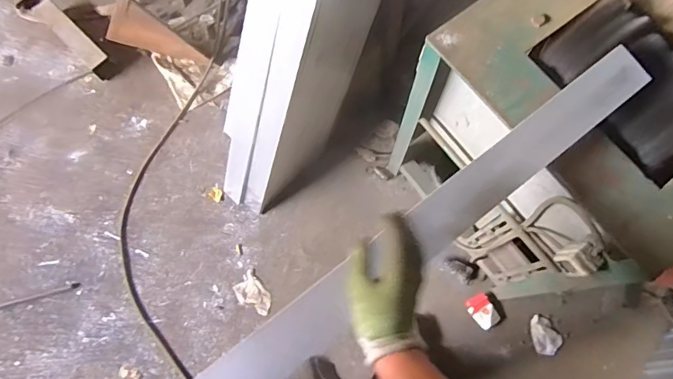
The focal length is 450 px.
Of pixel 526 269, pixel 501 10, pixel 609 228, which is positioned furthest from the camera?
pixel 526 269

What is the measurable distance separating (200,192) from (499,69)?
1136mm

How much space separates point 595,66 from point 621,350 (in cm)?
114.1

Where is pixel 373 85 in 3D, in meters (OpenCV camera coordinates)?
(0.124, -0.345, 1.471)

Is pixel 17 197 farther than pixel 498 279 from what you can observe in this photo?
Yes

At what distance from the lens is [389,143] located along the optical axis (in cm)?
159.1

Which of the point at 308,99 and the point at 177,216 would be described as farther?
the point at 177,216

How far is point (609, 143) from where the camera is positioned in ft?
2.576

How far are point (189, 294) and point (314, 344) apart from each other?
95.9 centimetres

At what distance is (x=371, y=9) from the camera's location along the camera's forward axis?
1122 millimetres

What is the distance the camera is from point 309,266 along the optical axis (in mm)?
1556

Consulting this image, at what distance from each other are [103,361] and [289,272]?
2.209 ft

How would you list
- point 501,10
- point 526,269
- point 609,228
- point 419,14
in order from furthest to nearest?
point 419,14, point 526,269, point 501,10, point 609,228

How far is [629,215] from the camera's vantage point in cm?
75.0

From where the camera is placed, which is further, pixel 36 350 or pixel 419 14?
pixel 36 350

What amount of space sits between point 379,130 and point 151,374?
1.111m

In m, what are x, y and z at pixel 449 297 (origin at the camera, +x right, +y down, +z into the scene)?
(0.387, 0.367, 1.526)

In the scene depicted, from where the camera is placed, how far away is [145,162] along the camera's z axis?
1657 millimetres

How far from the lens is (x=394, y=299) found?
1.887 ft

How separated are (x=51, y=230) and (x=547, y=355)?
69.01 inches

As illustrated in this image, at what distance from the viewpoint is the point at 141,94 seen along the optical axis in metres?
1.739

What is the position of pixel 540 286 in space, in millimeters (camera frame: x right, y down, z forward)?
(533, 252, 1155)

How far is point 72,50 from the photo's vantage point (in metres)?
1.791
